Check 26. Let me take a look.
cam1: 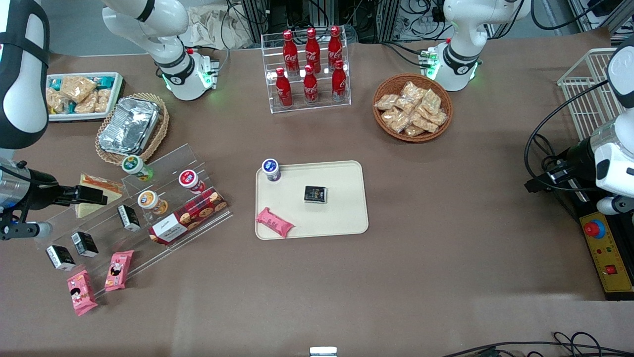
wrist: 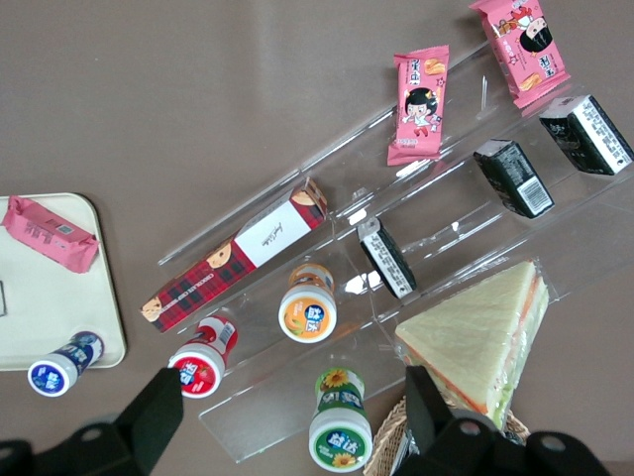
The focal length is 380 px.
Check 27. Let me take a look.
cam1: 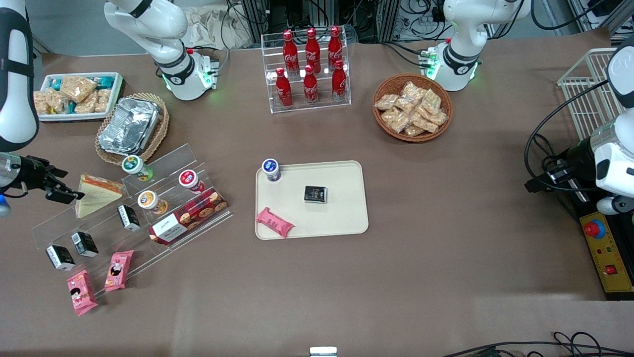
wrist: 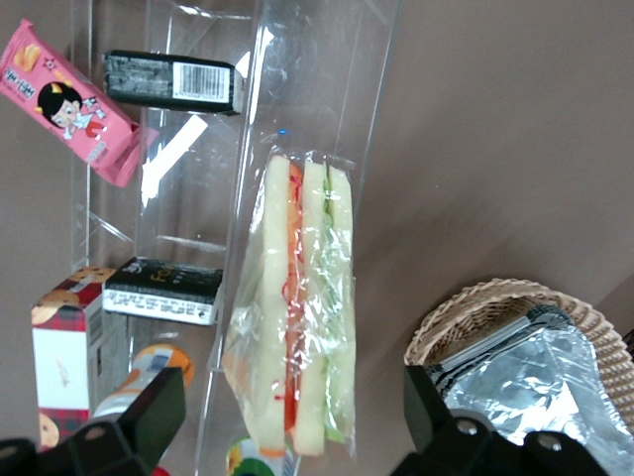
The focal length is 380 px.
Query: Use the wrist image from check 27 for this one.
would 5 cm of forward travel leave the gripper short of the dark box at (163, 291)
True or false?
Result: true
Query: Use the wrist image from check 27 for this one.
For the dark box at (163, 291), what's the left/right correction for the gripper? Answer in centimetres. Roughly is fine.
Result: left by 10 cm
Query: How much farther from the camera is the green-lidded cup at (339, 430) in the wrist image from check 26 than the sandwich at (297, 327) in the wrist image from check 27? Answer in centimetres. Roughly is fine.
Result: 14 cm
